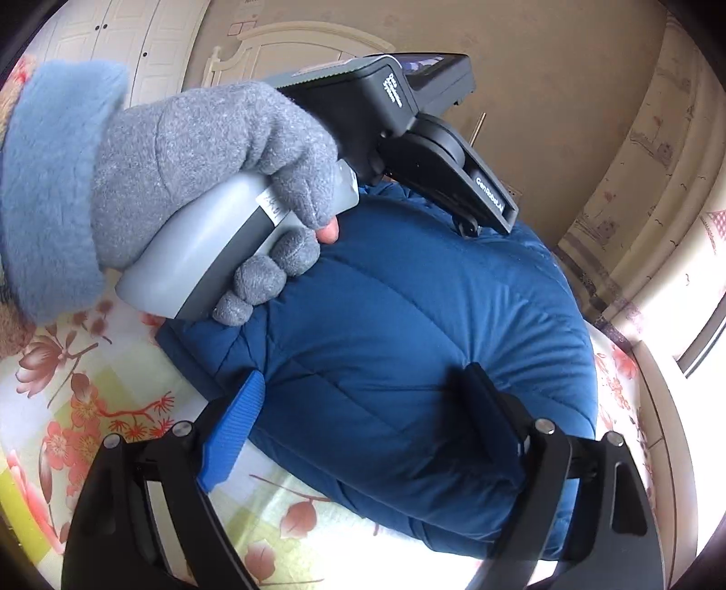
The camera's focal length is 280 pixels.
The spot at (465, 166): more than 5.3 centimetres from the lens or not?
yes
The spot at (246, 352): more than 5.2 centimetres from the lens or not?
yes
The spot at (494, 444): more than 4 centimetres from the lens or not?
yes
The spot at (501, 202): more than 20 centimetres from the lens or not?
no
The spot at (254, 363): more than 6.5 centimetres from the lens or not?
yes
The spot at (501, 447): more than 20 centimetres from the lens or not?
no
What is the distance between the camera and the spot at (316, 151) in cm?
roughly 8.9 centimetres
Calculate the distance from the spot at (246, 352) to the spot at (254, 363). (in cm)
roughly 0.6 centimetres
